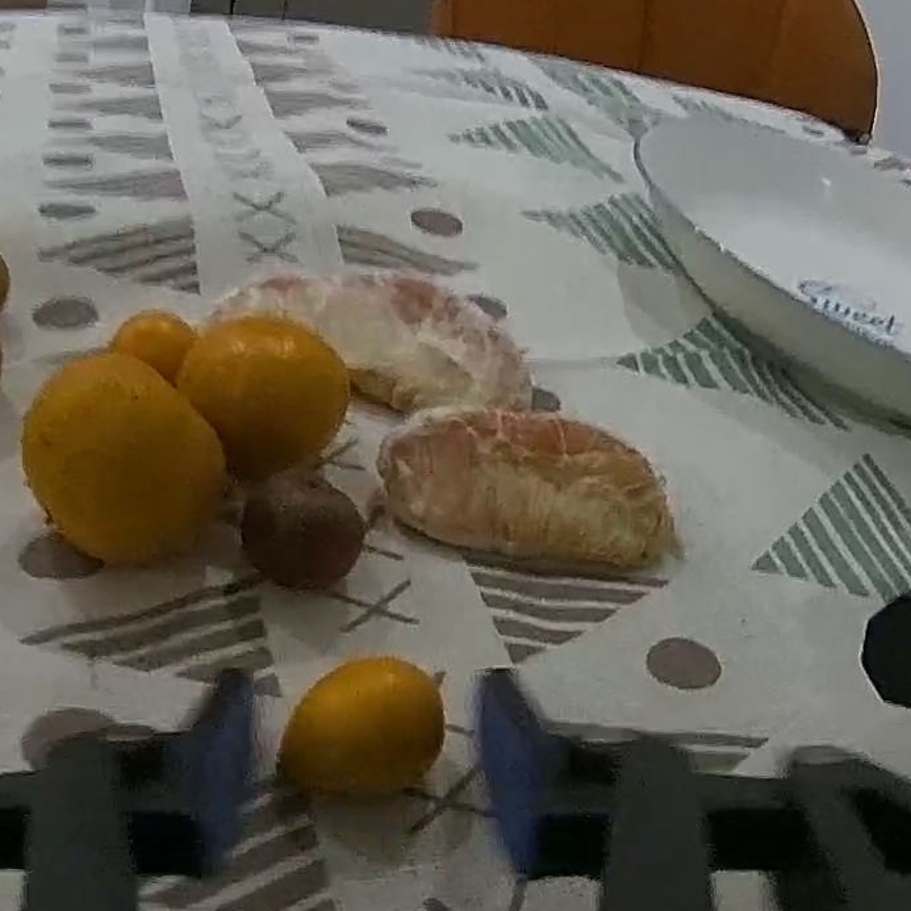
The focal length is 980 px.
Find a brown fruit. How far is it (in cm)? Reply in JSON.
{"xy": [303, 534], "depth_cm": 19.2}
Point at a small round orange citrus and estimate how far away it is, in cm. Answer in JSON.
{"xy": [266, 385], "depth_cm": 20.9}
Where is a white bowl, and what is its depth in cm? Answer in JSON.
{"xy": [836, 255], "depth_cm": 38.7}
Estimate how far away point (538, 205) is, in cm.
36.3
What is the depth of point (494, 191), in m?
0.364
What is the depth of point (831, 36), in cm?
80.2
